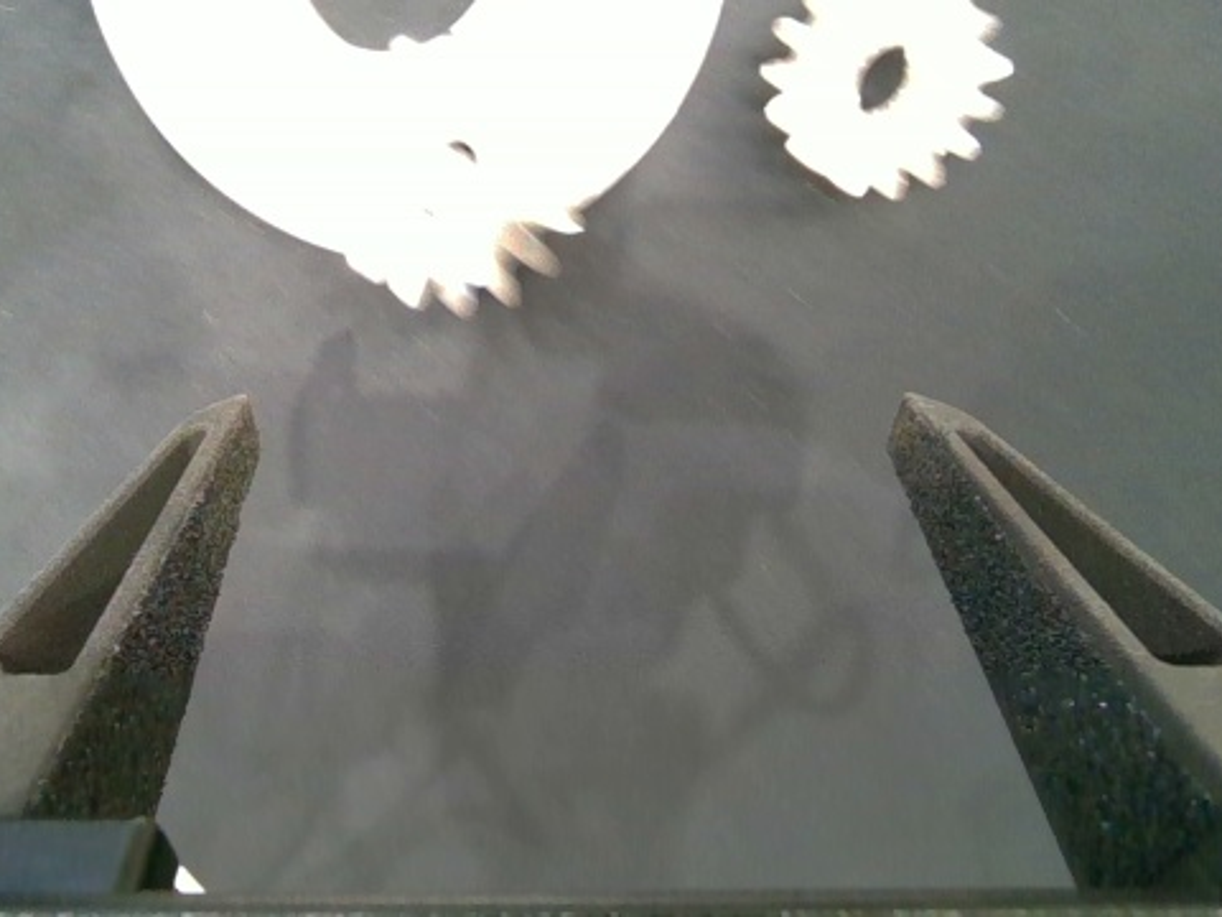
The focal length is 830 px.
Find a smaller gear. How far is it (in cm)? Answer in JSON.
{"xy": [861, 149], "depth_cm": 16.7}
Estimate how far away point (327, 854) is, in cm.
25.9
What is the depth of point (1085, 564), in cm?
9.2
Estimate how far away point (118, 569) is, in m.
0.091
